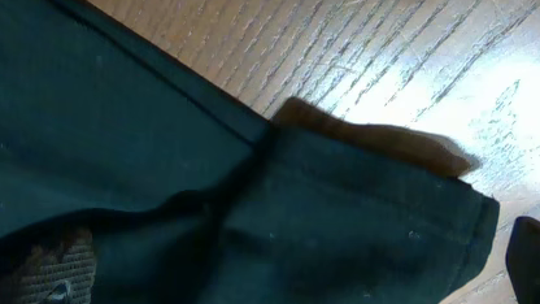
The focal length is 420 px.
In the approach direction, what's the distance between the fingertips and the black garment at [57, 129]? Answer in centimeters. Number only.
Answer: 7.5
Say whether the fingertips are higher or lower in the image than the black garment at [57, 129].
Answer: lower
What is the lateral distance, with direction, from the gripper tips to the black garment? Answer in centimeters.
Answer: left: 9.6
